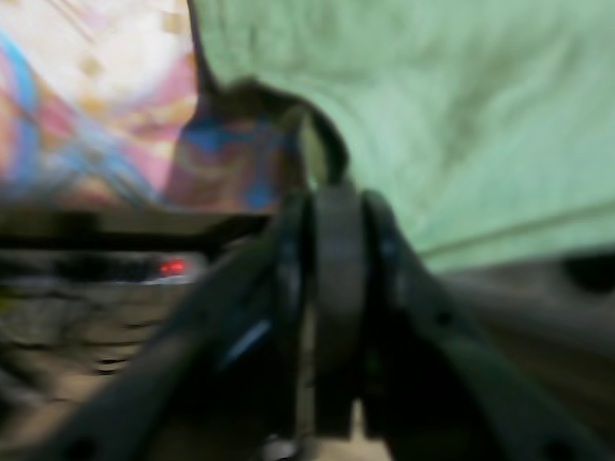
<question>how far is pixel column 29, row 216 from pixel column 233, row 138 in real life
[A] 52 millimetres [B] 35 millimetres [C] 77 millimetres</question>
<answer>[C] 77 millimetres</answer>
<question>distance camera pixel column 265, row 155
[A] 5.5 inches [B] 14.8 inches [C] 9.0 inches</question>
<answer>[C] 9.0 inches</answer>
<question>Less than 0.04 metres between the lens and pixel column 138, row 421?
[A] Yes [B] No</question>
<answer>[B] No</answer>
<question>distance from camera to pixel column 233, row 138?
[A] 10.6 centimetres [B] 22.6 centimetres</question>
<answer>[B] 22.6 centimetres</answer>
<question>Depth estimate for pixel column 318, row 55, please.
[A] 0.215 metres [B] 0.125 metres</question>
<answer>[A] 0.215 metres</answer>
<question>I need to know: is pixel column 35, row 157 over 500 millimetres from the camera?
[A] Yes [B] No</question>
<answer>[B] No</answer>
